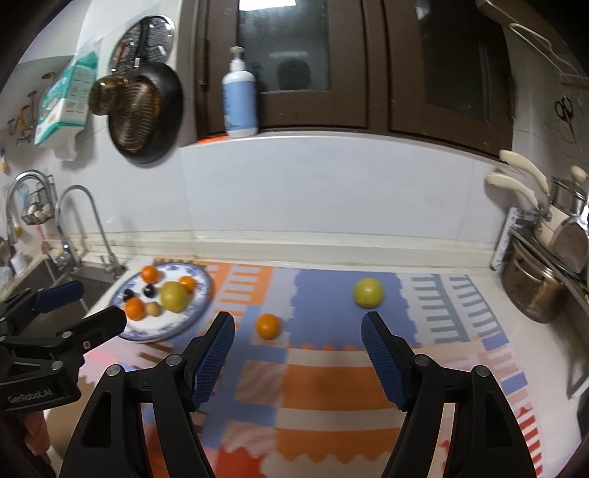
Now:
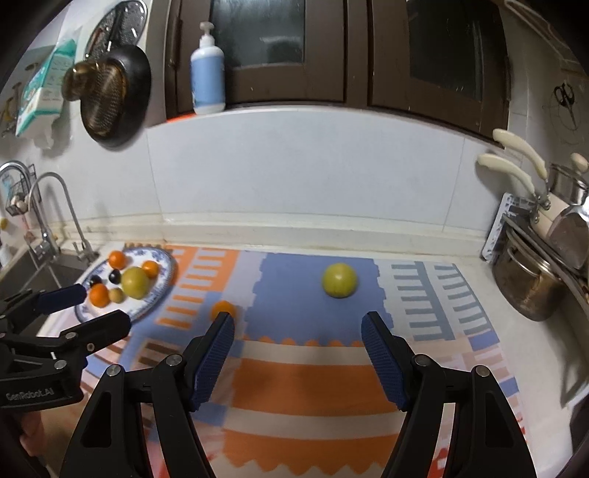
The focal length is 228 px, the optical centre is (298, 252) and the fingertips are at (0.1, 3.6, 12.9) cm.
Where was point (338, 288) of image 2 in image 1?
[369, 300]
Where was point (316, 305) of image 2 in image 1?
[348, 315]
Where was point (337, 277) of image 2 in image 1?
[367, 289]
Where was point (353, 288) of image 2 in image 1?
[381, 299]
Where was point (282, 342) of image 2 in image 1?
[323, 349]
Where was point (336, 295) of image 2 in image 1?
[366, 305]
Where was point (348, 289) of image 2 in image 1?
[377, 300]
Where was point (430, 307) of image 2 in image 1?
[447, 314]
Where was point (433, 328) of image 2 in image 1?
[450, 332]
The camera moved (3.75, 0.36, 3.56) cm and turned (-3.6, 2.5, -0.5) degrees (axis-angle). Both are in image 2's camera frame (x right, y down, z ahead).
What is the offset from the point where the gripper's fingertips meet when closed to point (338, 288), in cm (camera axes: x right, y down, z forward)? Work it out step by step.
Same point in image 1: (369, 300)
Lens distortion: too large to triangulate
Estimated depth ≈ 29.7 cm
Right of the camera ≈ 5.4 cm
Down from the camera ≈ 4.8 cm
From the fingertips = (right, down, depth) − fingertips = (5.4, 4.8, 29.7) − (0.1, 3.6, 12.9) = (5.3, 1.2, 16.8) cm
If I closed now, would that point be between the fingertips? no
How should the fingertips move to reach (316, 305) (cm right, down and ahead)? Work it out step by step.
Same point in image 1: (348, 315)
Lens distortion: too large to triangulate
Estimated depth ≈ 30.4 cm
Right of the camera = (x − centre x) × depth ÷ focal length = (316 − 298) × 30.4 ÷ 228 = 2.4 cm
Down from the camera = (y − centre y) × depth ÷ focal length = (305 − 252) × 30.4 ÷ 228 = 7.1 cm
From the fingertips = (right, down, depth) − fingertips = (2.4, 7.1, 30.4) − (0.1, 3.6, 12.9) = (2.3, 3.5, 17.5) cm
If I closed now, would that point be between the fingertips? no
